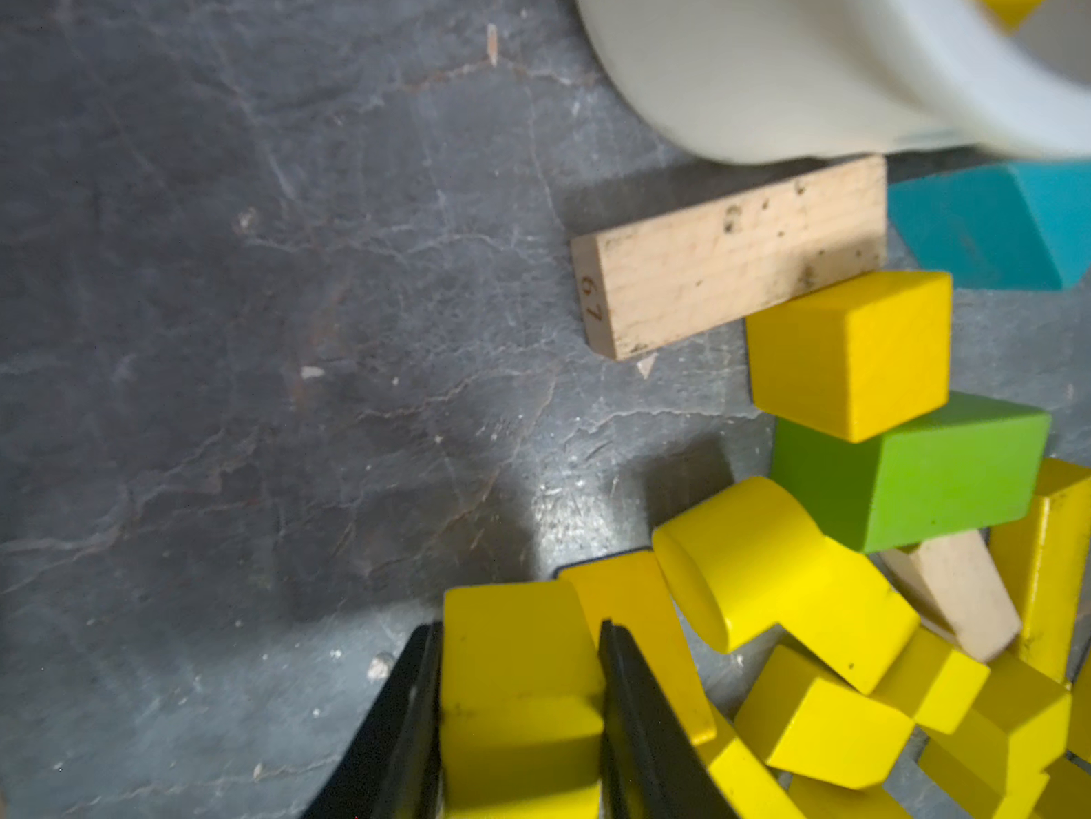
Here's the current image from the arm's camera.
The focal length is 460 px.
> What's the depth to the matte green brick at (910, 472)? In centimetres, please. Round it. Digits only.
11
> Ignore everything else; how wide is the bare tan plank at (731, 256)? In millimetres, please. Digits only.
24
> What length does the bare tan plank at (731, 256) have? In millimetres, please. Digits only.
76
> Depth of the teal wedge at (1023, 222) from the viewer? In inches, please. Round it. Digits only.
4
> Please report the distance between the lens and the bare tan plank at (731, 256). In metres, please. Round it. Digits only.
0.10
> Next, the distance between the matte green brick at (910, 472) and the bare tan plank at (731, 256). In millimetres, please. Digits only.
64
